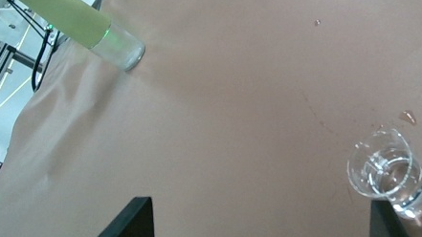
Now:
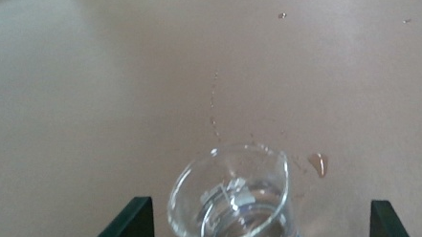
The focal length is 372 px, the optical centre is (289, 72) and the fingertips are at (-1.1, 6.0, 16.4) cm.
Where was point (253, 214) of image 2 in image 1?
[390, 167]
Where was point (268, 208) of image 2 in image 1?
[397, 160]
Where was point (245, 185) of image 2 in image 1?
[379, 155]
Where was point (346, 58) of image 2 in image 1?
[383, 34]
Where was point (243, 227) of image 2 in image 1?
[391, 178]
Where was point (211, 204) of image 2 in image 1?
[369, 173]
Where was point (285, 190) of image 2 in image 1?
[406, 146]
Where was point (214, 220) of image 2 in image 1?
[373, 180]
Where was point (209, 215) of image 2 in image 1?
[371, 179]
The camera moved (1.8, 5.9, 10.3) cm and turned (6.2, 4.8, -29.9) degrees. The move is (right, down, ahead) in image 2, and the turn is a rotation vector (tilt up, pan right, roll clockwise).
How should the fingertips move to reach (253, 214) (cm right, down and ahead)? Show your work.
Same point in image 1: (390, 167)
Lens distortion: small
Without the rotation = (390, 167) rotated by (-6.2, -4.8, 29.9) degrees = (290, 239)
Shift in x = 290 − 253 = 37 px
Pixels from centre = 290 − 289 = 1 px
Depth = (focal length × move right − pixels from centre × move ahead) / shift = (372 × 1.8 − 1 × 10.3) / 37 = (669.6 − 10.3) / 37 = 659.3 / 37 = 17.8 cm
Right of the camera = (x − centre x) × depth / focal length = (253 − 289) × 17.8 / 372 = -1.7 cm
Down from the camera = (y − centre y) × depth / focal length = (214 − 72) × 17.8 / 372 = 6.8 cm
From the fingertips = (right, down, depth) − fingertips = (-1.7, 6.8, 17.8) − (-1.1, 6.0, 16.4) = (-0.6, 0.8, 1.4) cm
Between the fingers? maybe
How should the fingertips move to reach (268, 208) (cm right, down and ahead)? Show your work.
Same point in image 1: (397, 160)
Lens distortion: small
Without the rotation = (397, 160) rotated by (-6.2, -4.8, 29.9) degrees = (299, 236)
Shift in x = 299 − 268 = 31 px
Pixels from centre = 299 − 289 = 10 px
Depth = (focal length × move right − pixels from centre × move ahead) / shift = (372 × 1.8 − 10 × 10.3) / 31 = (669.6 − 103) / 31 = 566.6 / 31 = 18.3 cm
Right of the camera = (x − centre x) × depth / focal length = (268 − 289) × 18.3 / 372 = -1.0 cm
Down from the camera = (y − centre y) × depth / focal length = (208 − 72) × 18.3 / 372 = 6.7 cm
From the fingertips = (right, down, depth) − fingertips = (-1.0, 6.7, 18.3) − (-1.1, 6.0, 16.4) = (0.1, 0.7, 1.9) cm
Between the fingers? no
